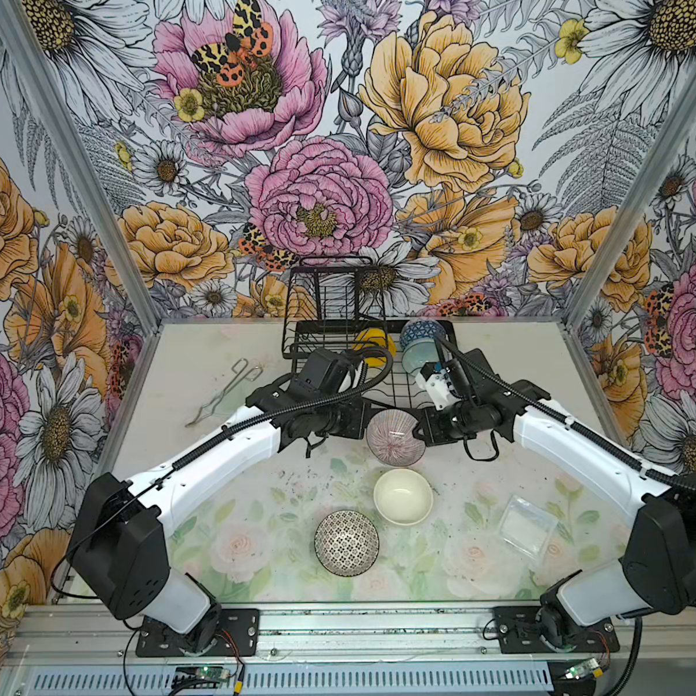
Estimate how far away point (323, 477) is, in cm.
94.0
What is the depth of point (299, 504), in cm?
90.3
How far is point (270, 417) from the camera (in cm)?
55.8
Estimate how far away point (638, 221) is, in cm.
100.4
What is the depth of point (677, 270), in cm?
89.3
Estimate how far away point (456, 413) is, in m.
0.724
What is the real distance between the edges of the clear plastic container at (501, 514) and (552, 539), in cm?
10.1
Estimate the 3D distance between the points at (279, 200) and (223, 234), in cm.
17.0
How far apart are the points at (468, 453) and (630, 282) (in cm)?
64.6
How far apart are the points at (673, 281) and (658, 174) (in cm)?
23.0
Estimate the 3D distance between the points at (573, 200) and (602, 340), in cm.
37.8
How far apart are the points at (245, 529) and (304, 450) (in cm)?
31.3
